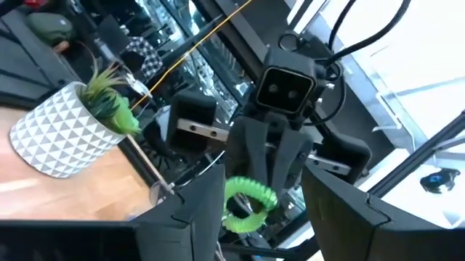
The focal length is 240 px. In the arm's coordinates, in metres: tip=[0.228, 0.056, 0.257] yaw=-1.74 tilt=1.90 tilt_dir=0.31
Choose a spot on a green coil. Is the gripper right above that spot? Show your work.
Green coil: pixel (243, 185)
Going straight down, the gripper lands: below the picture
Offset right in the picture ~ 0.001 m
Offset up in the picture ~ 0.049 m
Picture right, in the arm's axes = (cos(yaw), sin(yaw)) = (cos(-1.74), sin(-1.74)) = (-0.168, -0.986)
Picture up, in the arm's axes = (-sin(yaw), cos(yaw)) = (0.986, -0.168)
Move = offset right * picture right + offset up * picture up = 0.001 * (-0.168, -0.986) + 0.049 * (0.986, -0.168) = (0.048, -0.009) m
New position = tip + move = (0.228, 0.056) + (0.048, -0.009) = (0.276, 0.047) m
Distance to move = sqrt(0.048**2 + (-0.009)**2) = 0.049 m
Lined up (within 0.02 m)? 0.049 >= 0.02, so no
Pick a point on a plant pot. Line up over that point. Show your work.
Plant pot: pixel (60, 138)
Going straight down, the gripper lands: below the picture
Offset right in the picture ~ -0.230 m
Offset up in the picture ~ 0.255 m
Picture right, in the arm's axes = (cos(yaw), sin(yaw)) = (cos(-1.74), sin(-1.74)) = (-0.168, -0.986)
Picture up, in the arm's axes = (-sin(yaw), cos(yaw)) = (0.986, -0.168)
Move = offset right * picture right + offset up * picture up = -0.230 * (-0.168, -0.986) + 0.255 * (0.986, -0.168) = (0.290, 0.184) m
New position = tip + move = (0.228, 0.056) + (0.290, 0.184) = (0.518, 0.240) m
Distance to move = sqrt(0.290**2 + 0.184**2) = 0.343 m
Lined up already (within 0.02 m)? 0.343 >= 0.02, so no
